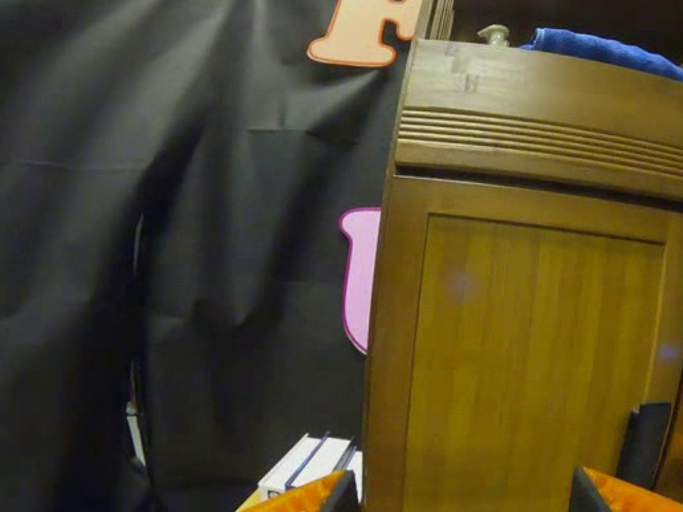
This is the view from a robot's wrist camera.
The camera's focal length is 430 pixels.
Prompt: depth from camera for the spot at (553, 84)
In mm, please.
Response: About 302 mm

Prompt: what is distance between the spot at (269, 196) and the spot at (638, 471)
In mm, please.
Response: About 665 mm

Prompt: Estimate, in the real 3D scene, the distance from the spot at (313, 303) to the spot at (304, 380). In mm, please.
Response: About 155 mm

